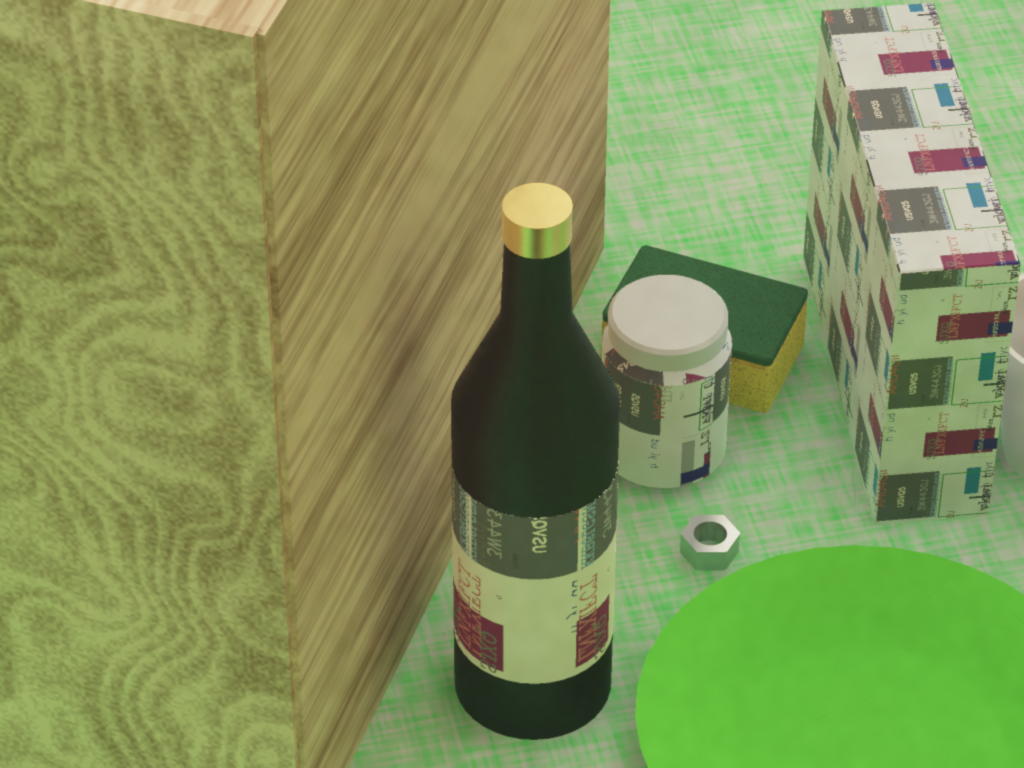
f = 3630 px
Q: Give me the depth of pixel (504, 19). (Unit: meters) A rough figure will do. Format: JSON
A: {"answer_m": 1.7}
Q: Is pixel (965, 138) out past 0.8 metres from the camera? Format: JSON
A: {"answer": true}
Q: Quick one: depth of the nut seen at (711, 532) in meters? A rough figure will do. Format: JSON
A: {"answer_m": 1.8}
Q: How far back from the lens is the bottle seen at (534, 494) in meters? A rough figure will do. Format: JSON
A: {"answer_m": 1.6}
Q: Camera-to-jar seen at (669, 379) range in meters? A rough figure will do. Format: JSON
A: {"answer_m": 1.8}
Q: The box seen at (908, 263) is less than 3 metres from camera, true? Format: JSON
A: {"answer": true}
Q: If I'm looking through this camera, how far away is pixel (602, 653) in meters? A rough figure will do. Format: JSON
A: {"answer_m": 1.7}
